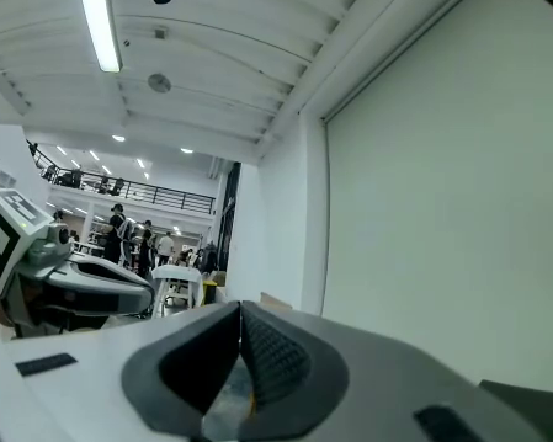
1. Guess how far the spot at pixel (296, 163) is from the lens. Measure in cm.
It's 169.8cm away.
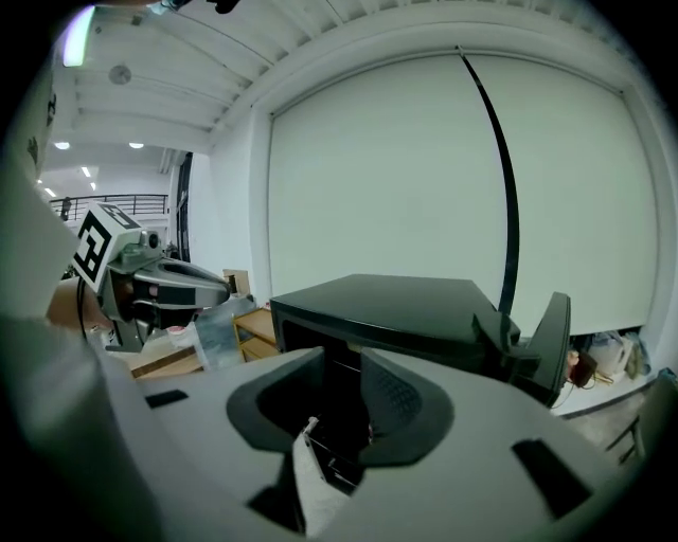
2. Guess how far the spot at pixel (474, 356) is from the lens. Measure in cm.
It's 12.5cm away.
